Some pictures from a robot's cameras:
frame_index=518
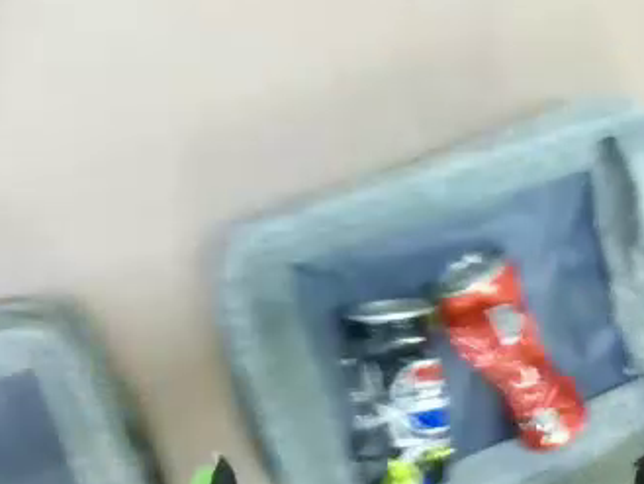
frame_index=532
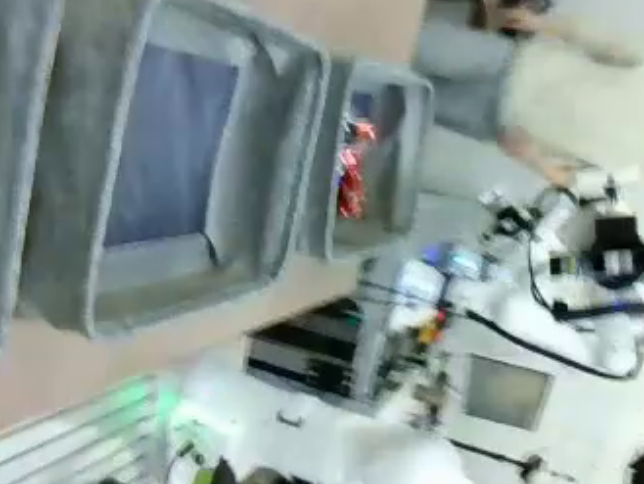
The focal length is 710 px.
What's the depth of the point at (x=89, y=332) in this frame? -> Roughly 39.2 cm from the viewpoint.
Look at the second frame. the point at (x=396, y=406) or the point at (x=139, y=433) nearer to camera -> The point at (x=139, y=433) is in front.
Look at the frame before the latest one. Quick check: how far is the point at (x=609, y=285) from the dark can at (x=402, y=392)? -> 16.8 cm
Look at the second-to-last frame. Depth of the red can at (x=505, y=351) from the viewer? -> I'd say 40.0 cm.
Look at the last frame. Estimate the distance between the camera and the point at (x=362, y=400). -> The camera is 211.4 cm from the point at (x=362, y=400).
